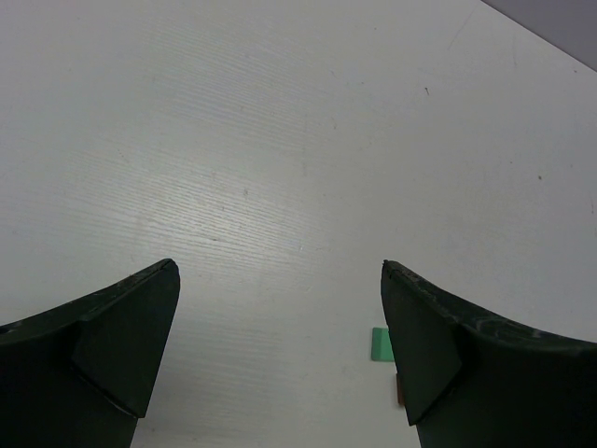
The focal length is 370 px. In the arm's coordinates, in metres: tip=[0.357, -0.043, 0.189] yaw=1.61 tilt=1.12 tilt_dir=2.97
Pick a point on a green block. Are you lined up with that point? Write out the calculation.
Green block: pixel (382, 354)
Where the gripper would land if lowered vertically: (203, 284)
Offset right in the picture ≈ 0.172 m
Offset up in the picture ≈ -0.064 m
Picture right, in the arm's axes = (cos(yaw), sin(yaw)) = (cos(1.61), sin(1.61)) = (-0.039, 0.999)
Picture up, in the arm's axes = (-sin(yaw), cos(yaw)) = (-0.999, -0.039)
Move = offset right × picture right + offset up × picture up = 0.172 × (-0.039, 0.999) + (-0.064) × (-0.999, -0.039) = (0.057, 0.174) m
New position = tip + move = (0.357, -0.043) + (0.057, 0.174) = (0.414, 0.131) m
Length of the move = √(0.057² + 0.174²) = 0.183 m
Lined up (within 0.02 m)? 0.183 ≥ 0.02, so no
